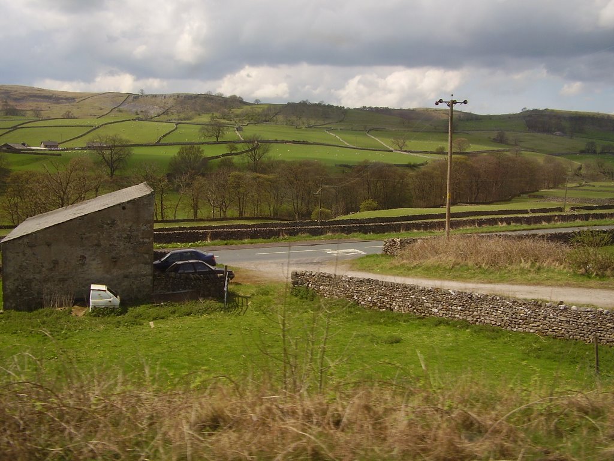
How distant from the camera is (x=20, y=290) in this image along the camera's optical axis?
57.7 ft

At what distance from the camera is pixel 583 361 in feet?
40.5

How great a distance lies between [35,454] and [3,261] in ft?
50.5

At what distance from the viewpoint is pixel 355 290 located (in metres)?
18.1

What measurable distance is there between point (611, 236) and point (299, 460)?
35046 mm

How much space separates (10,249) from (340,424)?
1681 cm

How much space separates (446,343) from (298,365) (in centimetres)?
842

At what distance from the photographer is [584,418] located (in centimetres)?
545

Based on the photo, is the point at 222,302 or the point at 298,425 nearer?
the point at 298,425

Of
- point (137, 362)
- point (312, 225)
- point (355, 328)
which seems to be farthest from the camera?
point (312, 225)

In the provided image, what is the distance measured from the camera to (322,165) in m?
71.2

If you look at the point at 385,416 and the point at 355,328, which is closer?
the point at 385,416

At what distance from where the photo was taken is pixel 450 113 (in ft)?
86.2

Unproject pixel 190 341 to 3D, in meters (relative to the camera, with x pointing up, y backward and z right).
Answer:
(-3.14, -13.72, -3.29)

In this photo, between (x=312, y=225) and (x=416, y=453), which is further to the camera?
(x=312, y=225)

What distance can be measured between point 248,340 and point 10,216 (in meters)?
45.1

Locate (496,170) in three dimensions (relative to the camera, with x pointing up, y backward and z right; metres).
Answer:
(9.18, -74.81, 29.19)

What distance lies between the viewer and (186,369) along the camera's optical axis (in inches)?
433

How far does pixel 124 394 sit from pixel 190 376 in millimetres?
4024

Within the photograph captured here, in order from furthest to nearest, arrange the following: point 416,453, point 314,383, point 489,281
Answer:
point 489,281
point 314,383
point 416,453

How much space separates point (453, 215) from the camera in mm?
45906

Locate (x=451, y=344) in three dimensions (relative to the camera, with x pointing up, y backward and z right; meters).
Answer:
(-3.22, -13.77, 4.10)

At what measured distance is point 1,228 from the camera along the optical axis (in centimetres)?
4003
